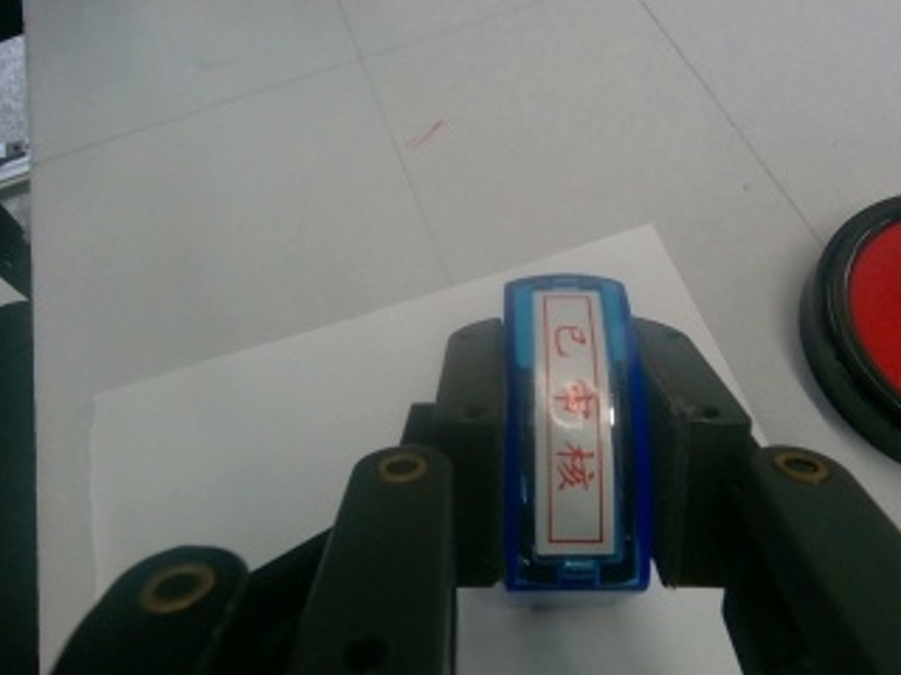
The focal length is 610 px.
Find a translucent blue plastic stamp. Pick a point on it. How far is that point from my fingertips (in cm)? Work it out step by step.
Where the fingertips would meet: at (556, 372), depth ≈ 11.2 cm
Translucent blue plastic stamp: at (578, 479), depth ≈ 8.0 cm
Forward = object depth - fingertip depth = 8.0 - 11.2 = -3.2 cm
Right of the fingertips ≈ 0.0 cm
Down from the fingertips ≈ 1.2 cm
Total distance = √(forward² + right² + down²) = √((-3.2)² + 0.0² + 1.2²) = 3.4 cm
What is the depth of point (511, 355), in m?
0.088
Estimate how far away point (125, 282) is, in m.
0.166
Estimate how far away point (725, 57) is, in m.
0.185
